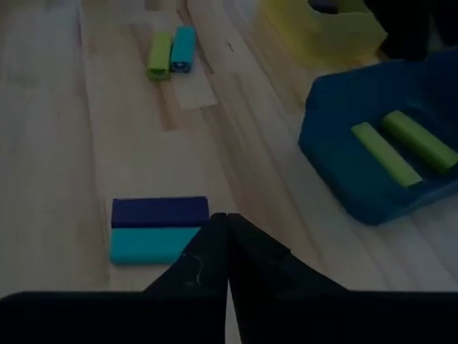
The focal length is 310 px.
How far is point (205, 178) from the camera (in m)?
0.282
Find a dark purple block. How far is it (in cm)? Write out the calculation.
Location: (179, 211)
Opposite edges: (113, 212), (208, 212)
Apparent size = 208 - 113 = 95 px
Real size ≈ 7.5 cm
Depth = focal length × real size / apparent size = 310 × 7.5 / 95 = 24.5 cm
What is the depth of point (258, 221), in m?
0.260
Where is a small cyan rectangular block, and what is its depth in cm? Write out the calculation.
Location: (141, 245)
Opposite edges: (154, 228), (154, 264)
Apparent size = 264 - 228 = 36 px
Real size ≈ 2.6 cm
Depth = focal length × real size / apparent size = 310 × 2.6 / 36 = 22.4 cm
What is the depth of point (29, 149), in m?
0.290
